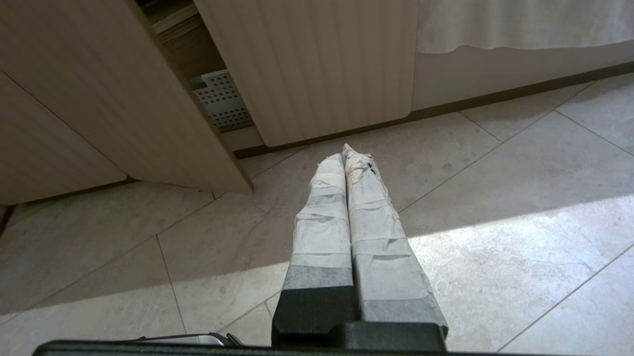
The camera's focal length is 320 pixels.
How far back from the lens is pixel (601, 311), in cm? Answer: 59.0
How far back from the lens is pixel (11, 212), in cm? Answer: 102.3
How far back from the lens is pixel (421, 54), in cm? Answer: 73.7
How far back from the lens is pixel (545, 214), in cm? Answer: 71.2
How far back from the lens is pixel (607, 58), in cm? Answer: 82.5
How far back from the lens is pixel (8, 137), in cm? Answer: 76.3
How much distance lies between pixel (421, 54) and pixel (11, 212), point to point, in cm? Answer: 133.2
